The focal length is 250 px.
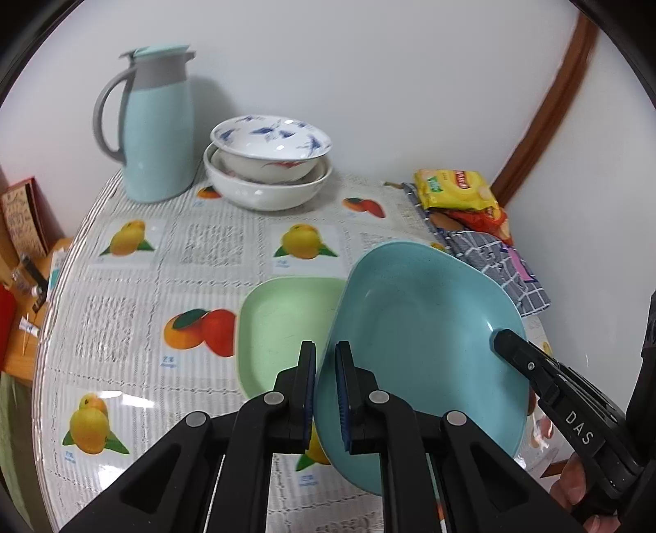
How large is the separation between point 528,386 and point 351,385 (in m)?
0.142

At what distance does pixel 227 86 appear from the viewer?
0.309 m

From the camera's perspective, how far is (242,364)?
0.210 m

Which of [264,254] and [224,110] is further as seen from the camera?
[224,110]

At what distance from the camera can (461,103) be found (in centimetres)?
39.5

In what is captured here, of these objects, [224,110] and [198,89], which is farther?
[224,110]

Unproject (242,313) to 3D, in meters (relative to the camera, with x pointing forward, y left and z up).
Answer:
(0.229, 0.077, -0.026)

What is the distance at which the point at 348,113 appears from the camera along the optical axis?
1.330 feet

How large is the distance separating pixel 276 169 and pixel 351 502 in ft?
1.257

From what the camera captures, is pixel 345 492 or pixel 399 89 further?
pixel 399 89

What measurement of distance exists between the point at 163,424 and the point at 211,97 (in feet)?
1.575

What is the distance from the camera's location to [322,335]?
26.1 cm

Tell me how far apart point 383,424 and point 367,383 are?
0.021 m

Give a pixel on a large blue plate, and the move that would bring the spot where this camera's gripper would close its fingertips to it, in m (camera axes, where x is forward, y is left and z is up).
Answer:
(422, 348), offset (0.023, -0.065, -0.006)

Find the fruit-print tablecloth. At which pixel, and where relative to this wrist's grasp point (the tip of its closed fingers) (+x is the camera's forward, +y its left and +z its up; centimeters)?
(122, 311), offset (8.1, 22.2, 0.6)

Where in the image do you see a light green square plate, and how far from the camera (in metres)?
[283,324], 0.256 metres

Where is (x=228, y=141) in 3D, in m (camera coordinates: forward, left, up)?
(0.335, 0.153, 0.231)

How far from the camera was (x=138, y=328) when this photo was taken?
0.210 metres

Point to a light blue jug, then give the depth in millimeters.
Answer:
(158,131), 234 millimeters

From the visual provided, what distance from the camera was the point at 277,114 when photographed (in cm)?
38.1

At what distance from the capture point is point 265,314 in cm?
25.5
